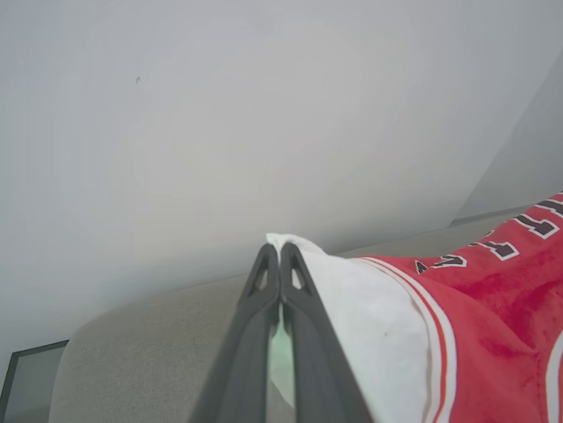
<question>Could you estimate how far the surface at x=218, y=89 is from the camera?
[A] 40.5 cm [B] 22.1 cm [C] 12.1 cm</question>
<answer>A</answer>
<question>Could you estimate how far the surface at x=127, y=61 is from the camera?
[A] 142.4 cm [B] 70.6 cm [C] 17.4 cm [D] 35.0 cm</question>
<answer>D</answer>
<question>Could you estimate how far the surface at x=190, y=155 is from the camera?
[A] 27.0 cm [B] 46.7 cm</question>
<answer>B</answer>
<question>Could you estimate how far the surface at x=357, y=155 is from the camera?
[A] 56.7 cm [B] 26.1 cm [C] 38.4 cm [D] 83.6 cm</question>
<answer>A</answer>
